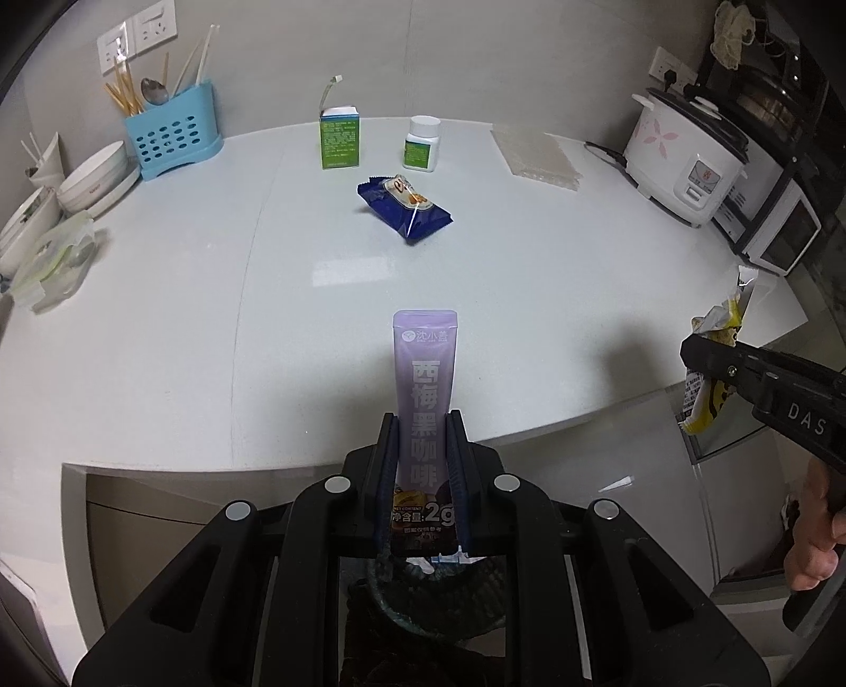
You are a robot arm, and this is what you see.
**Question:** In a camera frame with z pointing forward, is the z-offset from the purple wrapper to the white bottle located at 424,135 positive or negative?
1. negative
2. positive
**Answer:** 2. positive

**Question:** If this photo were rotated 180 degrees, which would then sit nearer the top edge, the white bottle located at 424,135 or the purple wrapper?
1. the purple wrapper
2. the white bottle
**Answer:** 1. the purple wrapper

